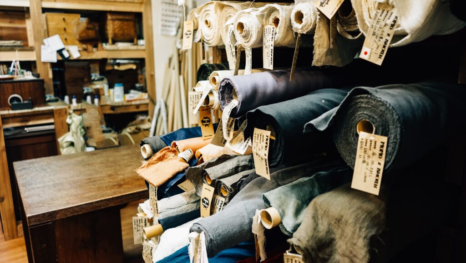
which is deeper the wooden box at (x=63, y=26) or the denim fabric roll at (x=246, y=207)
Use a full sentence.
Measured from the camera, the farther of the wooden box at (x=63, y=26) and the denim fabric roll at (x=246, y=207) is the wooden box.
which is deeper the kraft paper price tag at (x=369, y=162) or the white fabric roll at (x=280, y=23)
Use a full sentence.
Measured from the camera, the farther of the kraft paper price tag at (x=369, y=162) and the white fabric roll at (x=280, y=23) is the white fabric roll.
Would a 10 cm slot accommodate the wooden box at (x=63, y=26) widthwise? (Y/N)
N
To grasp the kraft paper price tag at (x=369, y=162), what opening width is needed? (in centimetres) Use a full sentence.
The breadth of the kraft paper price tag at (x=369, y=162) is about 7.0 cm.
